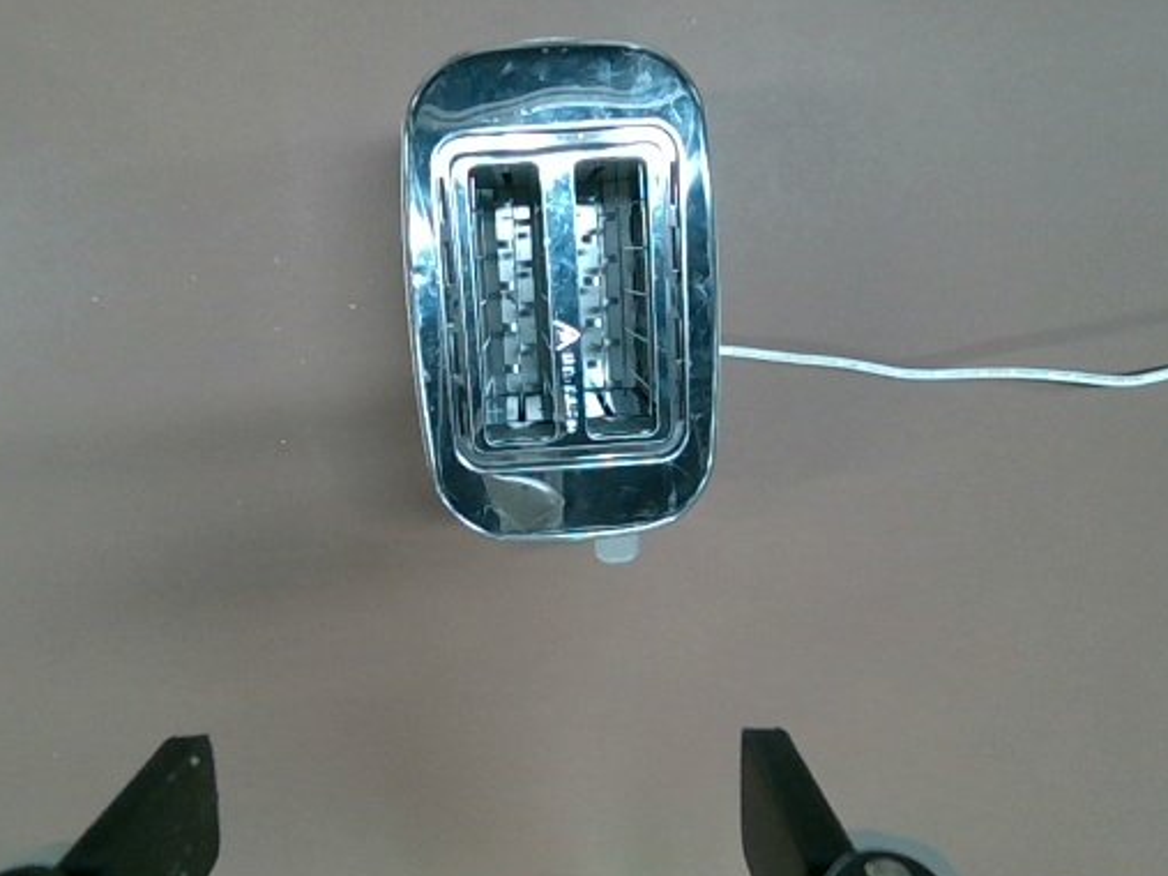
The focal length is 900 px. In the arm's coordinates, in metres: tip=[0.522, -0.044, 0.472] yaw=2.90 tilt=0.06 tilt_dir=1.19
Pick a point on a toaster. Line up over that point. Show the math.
Toaster: at (560, 340)
Where the gripper would land: (515, 437)
Gap right in the picture ≈ 0.023 m
Gap up in the picture ≈ 0.051 m
Picture right, in the arm's axes = (cos(yaw), sin(yaw)) = (cos(2.90), sin(2.90)) = (-0.971, 0.239)
Picture up, in the arm's axes = (-sin(yaw), cos(yaw)) = (-0.239, -0.971)
Move = gap right × picture right + gap up × picture up = 0.023 × (-0.971, 0.239) + 0.051 × (-0.239, -0.971) = (-0.035, -0.044) m
Goal = tip + move = (0.522, -0.044) + (-0.035, -0.044) = (0.487, -0.088) m
Distance to move = √((-0.035)² + (-0.044)²) = 0.056 m
Lined up before moving (within 0.02 m)? 0.056 ≥ 0.02, so no
